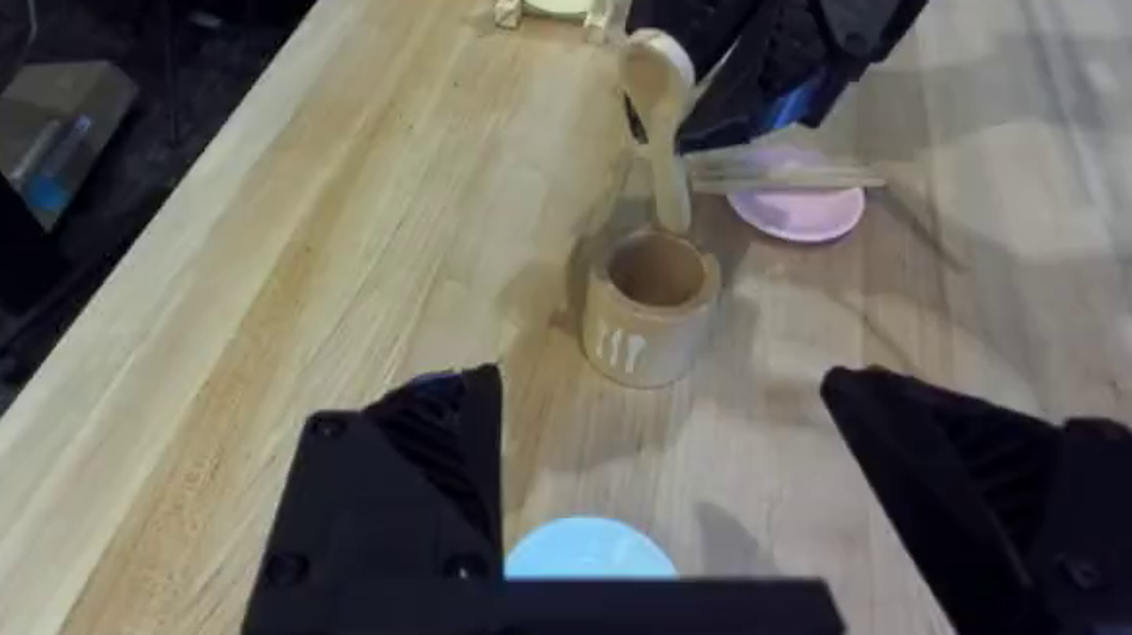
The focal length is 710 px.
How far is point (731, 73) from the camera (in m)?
0.251
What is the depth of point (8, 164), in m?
1.563
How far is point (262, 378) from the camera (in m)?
0.360
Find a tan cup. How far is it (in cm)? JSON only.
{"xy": [653, 281], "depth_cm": 35.0}
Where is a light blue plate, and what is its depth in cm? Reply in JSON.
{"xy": [579, 548], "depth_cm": 30.0}
